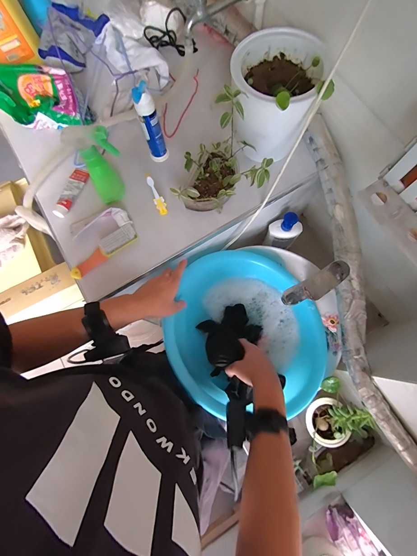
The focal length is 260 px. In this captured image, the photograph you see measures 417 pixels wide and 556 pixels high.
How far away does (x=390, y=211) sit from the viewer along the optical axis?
1.314 feet

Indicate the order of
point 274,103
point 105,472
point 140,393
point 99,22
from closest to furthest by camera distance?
point 105,472 → point 140,393 → point 274,103 → point 99,22

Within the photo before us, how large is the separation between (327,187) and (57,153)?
0.620 meters

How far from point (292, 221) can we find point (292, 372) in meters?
0.383

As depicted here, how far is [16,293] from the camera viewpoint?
2.147 ft

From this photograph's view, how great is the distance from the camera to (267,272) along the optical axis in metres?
0.710

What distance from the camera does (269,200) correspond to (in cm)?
60.8

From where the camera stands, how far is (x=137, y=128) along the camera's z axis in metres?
0.673

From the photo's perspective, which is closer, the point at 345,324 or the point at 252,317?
the point at 345,324

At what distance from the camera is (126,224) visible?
1.853ft

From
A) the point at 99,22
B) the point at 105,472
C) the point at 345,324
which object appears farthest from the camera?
the point at 99,22

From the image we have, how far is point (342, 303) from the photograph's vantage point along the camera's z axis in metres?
0.577

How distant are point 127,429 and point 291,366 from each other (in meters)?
0.452

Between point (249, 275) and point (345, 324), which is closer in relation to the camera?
point (345, 324)

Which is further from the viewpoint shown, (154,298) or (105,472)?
(154,298)

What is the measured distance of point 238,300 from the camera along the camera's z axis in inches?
28.27

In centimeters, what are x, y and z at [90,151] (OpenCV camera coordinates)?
(-22.1, -23.5, 49.2)

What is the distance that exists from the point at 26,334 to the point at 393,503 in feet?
2.433

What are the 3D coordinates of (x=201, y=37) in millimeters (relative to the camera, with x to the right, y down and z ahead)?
(-21, -665, 732)

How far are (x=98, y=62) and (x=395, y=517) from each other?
124.1 centimetres

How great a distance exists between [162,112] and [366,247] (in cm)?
60.6

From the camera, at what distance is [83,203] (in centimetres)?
62.4

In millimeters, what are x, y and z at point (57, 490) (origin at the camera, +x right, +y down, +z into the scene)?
(-117, 165, 205)
